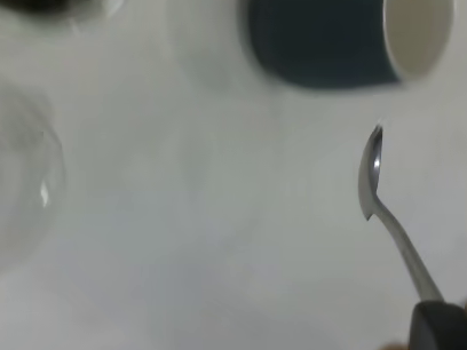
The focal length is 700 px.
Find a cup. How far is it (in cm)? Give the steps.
Position in the image: (349, 12)
Edge pixels: (247, 14), (453, 9)
Apparent size = sqrt((453 - 247)^2 + (14 - 9)^2) = 206 px
True size: about 11.5 cm
Distance = focal length * true size / apparent size = 700 * 11.5 / 206 = 39.1 cm
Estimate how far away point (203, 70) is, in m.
0.385
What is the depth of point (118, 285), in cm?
36.1
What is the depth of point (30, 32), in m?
0.305
